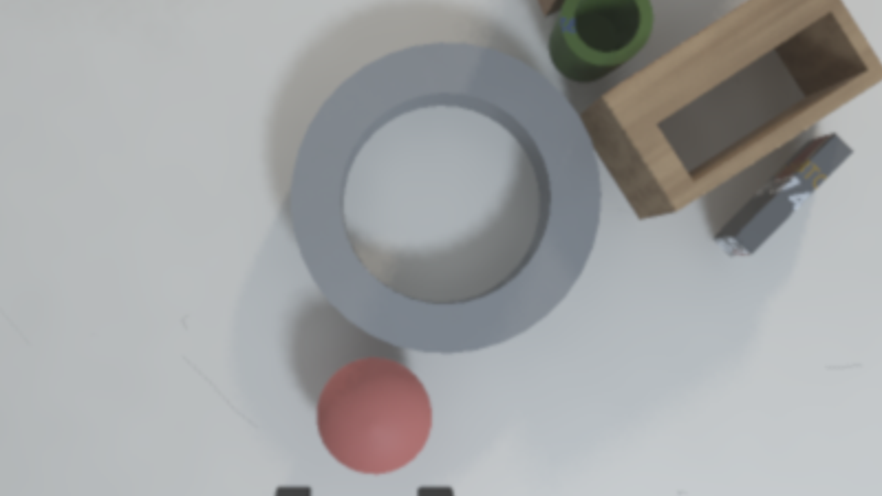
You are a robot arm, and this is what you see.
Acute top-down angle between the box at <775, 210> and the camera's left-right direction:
46°
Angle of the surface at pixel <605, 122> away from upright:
1°
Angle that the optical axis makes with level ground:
87°
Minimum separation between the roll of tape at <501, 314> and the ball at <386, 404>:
0.6 cm
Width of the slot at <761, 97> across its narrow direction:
2.3 cm
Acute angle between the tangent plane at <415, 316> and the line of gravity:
89°
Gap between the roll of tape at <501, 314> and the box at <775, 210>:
4.9 cm
